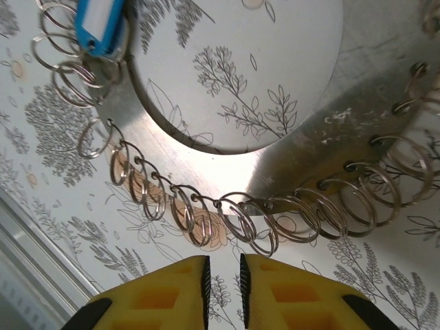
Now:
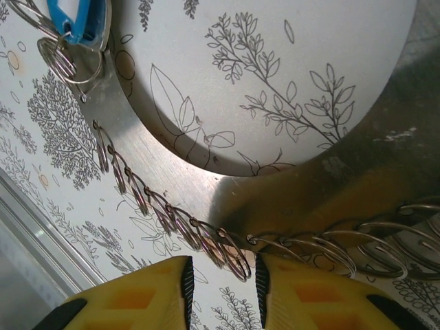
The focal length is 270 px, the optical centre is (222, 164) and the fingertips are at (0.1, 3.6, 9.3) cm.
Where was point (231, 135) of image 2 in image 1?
[210, 135]
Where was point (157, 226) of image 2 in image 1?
[143, 216]
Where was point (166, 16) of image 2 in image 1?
[162, 44]
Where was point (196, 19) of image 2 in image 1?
[187, 48]
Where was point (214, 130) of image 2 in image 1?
[196, 132]
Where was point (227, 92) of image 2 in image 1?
[208, 103]
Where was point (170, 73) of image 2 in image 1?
[164, 87]
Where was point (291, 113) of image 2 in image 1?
[254, 119]
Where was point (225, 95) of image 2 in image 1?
[206, 105]
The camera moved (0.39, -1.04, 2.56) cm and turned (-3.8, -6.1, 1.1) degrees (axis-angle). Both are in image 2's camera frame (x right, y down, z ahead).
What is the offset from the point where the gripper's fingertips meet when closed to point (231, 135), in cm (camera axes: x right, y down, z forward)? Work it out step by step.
Same point in image 1: (210, 135)
Lens distortion: small
Corrected for the turn = (210, 135) rotated by (3.8, 6.1, -1.1) degrees = (238, 117)
Parallax in y = 117 - 135 = -18 px
Pixels from centre = 117 - 164 = -47 px
Depth = (focal length · move down - pixels from centre · move ahead) / parallax = (270 · (-1.04) - (-47) · 2.56) / (-18) = (-280.8 - (-120.32)) / (-18) = -160.48 / (-18) = 8.9 cm
Right of the camera = (x - centre x) · depth / focal length = (231 - 222) · 8.9 / 270 = 0.3 cm
Down from the camera = (y - centre y) · depth / focal length = (135 - 164) · 8.9 / 270 = -1.0 cm
From the fingertips = (right, down, depth) - fingertips = (0.3, -1.0, 8.9) - (0.1, 3.6, 9.3) = (0.2, -4.6, -0.4) cm
If I closed now, would that point be between the fingertips? no
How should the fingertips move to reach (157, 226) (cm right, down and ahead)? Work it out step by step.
Same point in image 1: (143, 216)
Lens distortion: small
Corrected for the turn = (143, 216) rotated by (3.8, 6.1, -1.1) degrees = (175, 198)
Parallax in y = 198 - 226 = -28 px
Pixels from centre = 198 - 164 = 34 px
Depth = (focal length · move down - pixels from centre · move ahead) / parallax = (270 · (-1.04) - 34 · 2.56) / (-28) = (-280.8 - 87.04) / (-28) = -367.84 / (-28) = 13.1 cm
Right of the camera = (x - centre x) · depth / focal length = (157 - 222) · 13.1 / 270 = -3.2 cm
Down from the camera = (y - centre y) · depth / focal length = (226 - 164) · 13.1 / 270 = 3.0 cm
From the fingertips = (right, down, depth) - fingertips = (-3.2, 3.0, 13.1) - (0.1, 3.6, 9.3) = (-3.3, -0.6, 3.8) cm
If I closed now, would that point be between the fingertips? no
